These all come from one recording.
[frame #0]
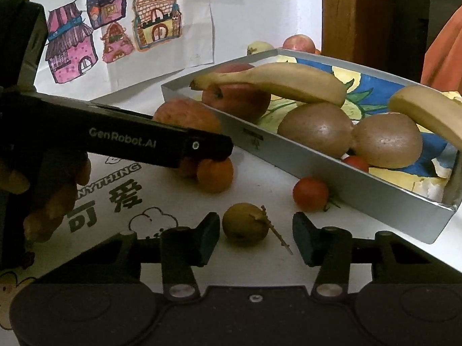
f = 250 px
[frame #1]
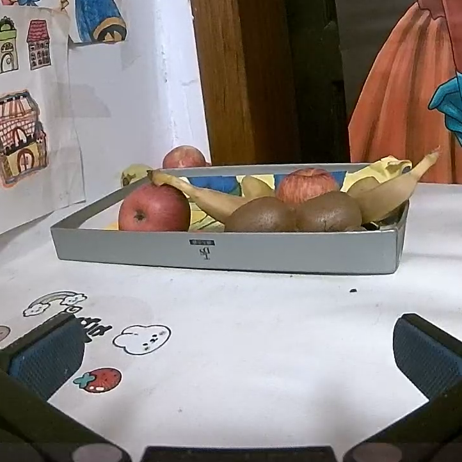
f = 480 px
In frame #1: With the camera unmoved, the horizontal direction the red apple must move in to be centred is right.
